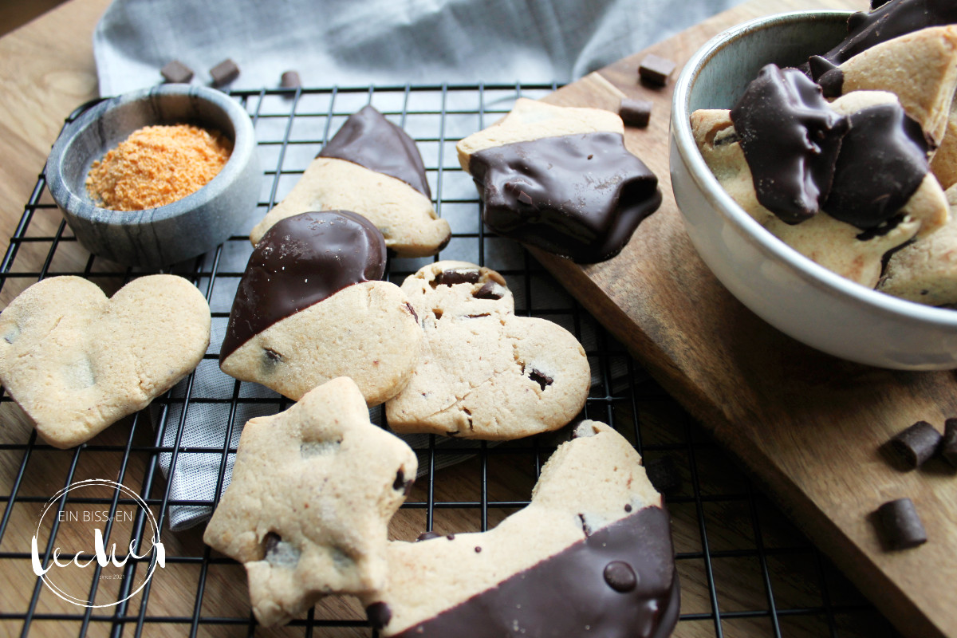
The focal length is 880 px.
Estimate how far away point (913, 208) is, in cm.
20.5
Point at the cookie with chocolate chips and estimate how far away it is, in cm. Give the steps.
Location: (312, 502)
Edges: (262, 623), (358, 389)
Span in the image = √((358 - 262)² + (623 - 389)²) = 253 px
Physical span ≈ 6.3 cm
Depth = focal length × physical span / span in the image = 880 × 6.3 / 253 = 21.9 cm
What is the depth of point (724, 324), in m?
0.26
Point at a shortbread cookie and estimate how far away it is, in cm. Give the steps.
Location: (850, 187)
Edges: (695, 137), (942, 225)
Span in the image = √((942 - 695)² + (225 - 137)²) = 262 px
Physical span ≈ 6.3 cm
Depth = focal length × physical span / span in the image = 880 × 6.3 / 262 = 21.2 cm
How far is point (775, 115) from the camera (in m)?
0.21
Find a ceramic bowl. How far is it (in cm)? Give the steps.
Location: (172, 218)
Edges: (49, 191), (258, 164)
Span in the image = √((258 - 49)² + (191 - 164)²) = 211 px
Physical span ≈ 7.0 cm
Depth = focal length × physical span / span in the image = 880 × 7.0 / 211 = 29.2 cm
